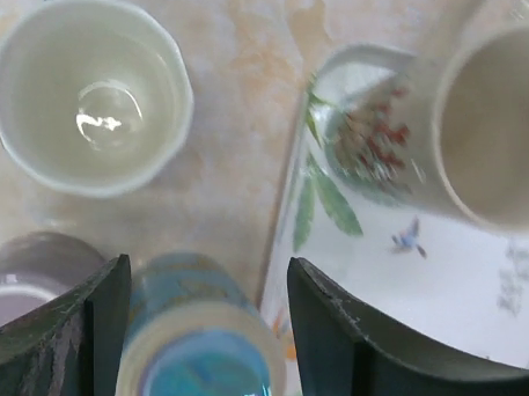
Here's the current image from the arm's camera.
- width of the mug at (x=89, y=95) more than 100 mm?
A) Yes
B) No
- B)
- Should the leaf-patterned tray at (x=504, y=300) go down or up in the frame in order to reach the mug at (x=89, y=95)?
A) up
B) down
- A)
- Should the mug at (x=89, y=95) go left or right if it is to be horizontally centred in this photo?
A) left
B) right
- B)
